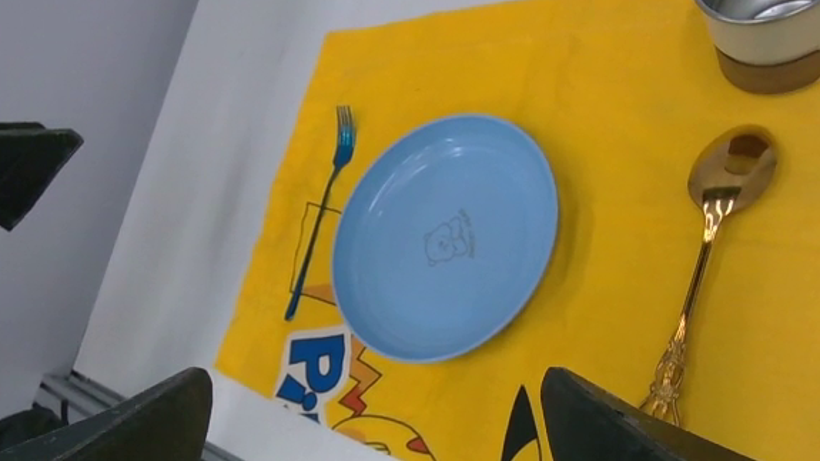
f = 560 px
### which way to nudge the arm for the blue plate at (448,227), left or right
right

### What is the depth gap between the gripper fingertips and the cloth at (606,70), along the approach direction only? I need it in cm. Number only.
30.2

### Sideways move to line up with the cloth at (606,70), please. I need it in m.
0.161 right

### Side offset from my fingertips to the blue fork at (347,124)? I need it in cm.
3.6 left

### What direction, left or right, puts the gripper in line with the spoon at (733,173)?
right

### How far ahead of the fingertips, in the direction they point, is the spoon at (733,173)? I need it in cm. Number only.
18.6

